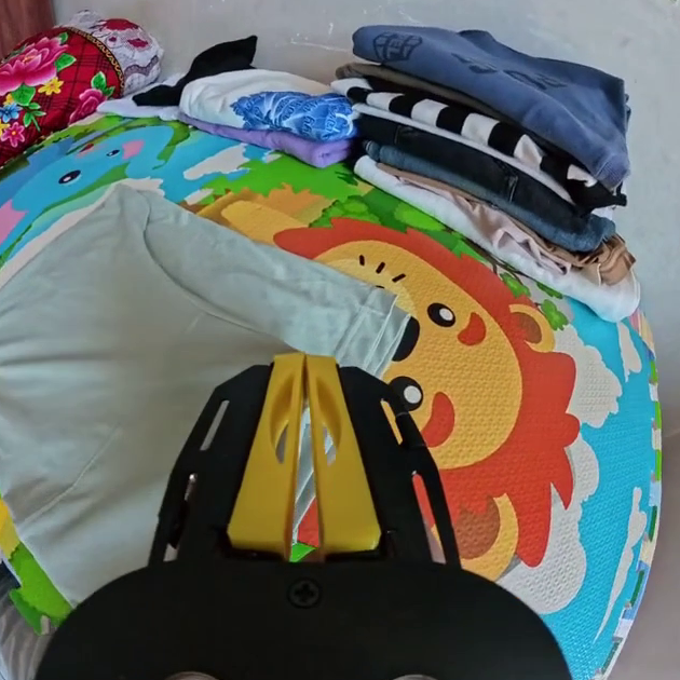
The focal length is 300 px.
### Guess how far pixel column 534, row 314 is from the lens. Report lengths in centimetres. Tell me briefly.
In this image, the depth of pixel column 534, row 314 is roughly 36.4 centimetres.

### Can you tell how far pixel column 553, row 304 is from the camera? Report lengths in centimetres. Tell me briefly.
The range from the camera to pixel column 553, row 304 is 38.8 centimetres.

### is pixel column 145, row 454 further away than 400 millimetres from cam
Nope

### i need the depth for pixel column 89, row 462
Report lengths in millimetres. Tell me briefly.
The distance from the camera to pixel column 89, row 462 is 171 millimetres.

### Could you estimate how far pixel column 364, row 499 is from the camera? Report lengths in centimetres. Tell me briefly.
The camera is separated from pixel column 364, row 499 by 6.5 centimetres.

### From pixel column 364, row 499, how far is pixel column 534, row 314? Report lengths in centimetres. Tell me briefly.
The distance separating pixel column 364, row 499 and pixel column 534, row 314 is roughly 39.9 centimetres.

